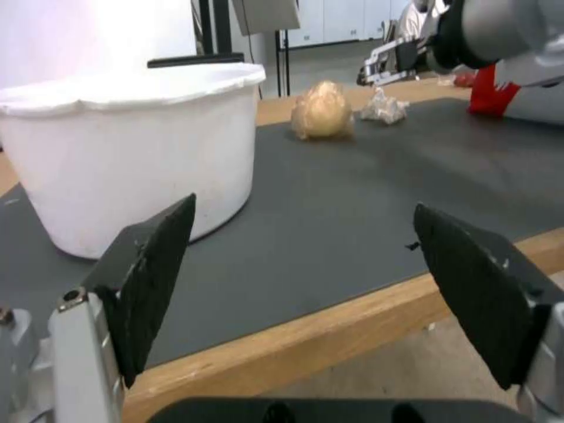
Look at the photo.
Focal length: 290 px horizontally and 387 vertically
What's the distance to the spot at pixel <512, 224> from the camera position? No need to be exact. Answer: 22 cm
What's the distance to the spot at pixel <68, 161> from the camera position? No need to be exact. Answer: 17 cm
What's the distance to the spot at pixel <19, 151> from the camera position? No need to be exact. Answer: 18 cm
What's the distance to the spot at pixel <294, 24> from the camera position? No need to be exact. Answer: 173 cm
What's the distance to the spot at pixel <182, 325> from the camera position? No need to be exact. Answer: 16 cm
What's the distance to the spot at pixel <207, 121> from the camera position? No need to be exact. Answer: 19 cm
